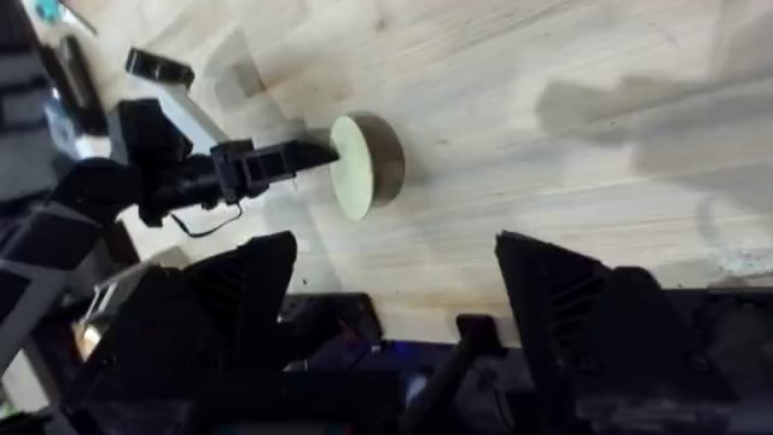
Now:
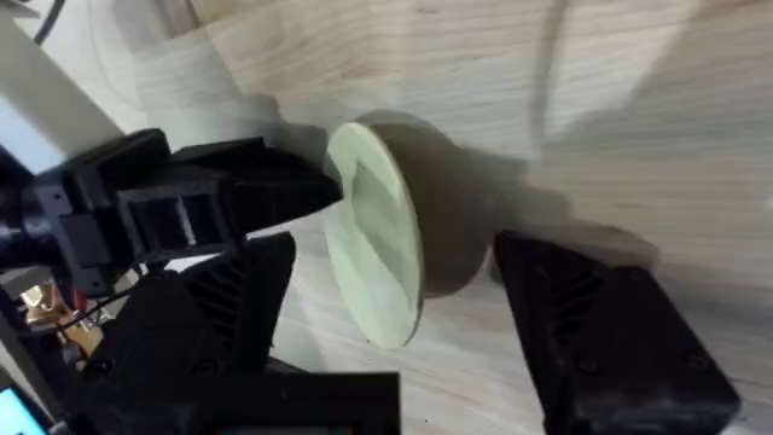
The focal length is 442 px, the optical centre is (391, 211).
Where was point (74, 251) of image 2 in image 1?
[224, 180]
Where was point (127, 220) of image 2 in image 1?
[245, 166]
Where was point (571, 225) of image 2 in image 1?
[432, 143]
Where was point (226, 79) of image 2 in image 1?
[277, 114]
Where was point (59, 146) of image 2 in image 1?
[213, 138]
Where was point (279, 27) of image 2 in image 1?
[304, 83]
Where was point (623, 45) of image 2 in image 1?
[428, 69]
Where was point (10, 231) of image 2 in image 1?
[189, 181]
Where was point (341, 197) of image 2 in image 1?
[338, 157]
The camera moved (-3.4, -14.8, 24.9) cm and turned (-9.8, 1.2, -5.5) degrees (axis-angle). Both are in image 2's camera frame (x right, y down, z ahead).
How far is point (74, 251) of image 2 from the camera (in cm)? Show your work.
Match in image 1: (224, 180)
Lens distortion: small
With the camera's turn undone = (224, 180) rotated by (9.8, -1.2, 5.5) degrees = (216, 85)
Parallax in y = 85 - 251 = -166 px
Pixels from centre = 85 - 211 = -126 px
Depth = (focal length * move down - pixels from centre * move ahead) / parallax = (442 * (-14.8) - (-126) * 24.9) / (-166) = (-6541.6 - (-3137.4)) / (-166) = -3404.2 / (-166) = 20.5 cm
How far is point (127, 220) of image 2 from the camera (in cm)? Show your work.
Match in image 1: (245, 166)
Lens distortion: small
With the camera's turn undone = (245, 166) rotated by (9.8, -1.2, 5.5) degrees = (238, 72)
Parallax in y = 72 - 220 = -148 px
Pixels from centre = 72 - 211 = -139 px
Depth = (focal length * move down - pixels from centre * move ahead) / parallax = (442 * (-14.8) - (-139) * 24.9) / (-148) = (-6541.6 - (-3461.1)) / (-148) = -3080.5 / (-148) = 20.8 cm
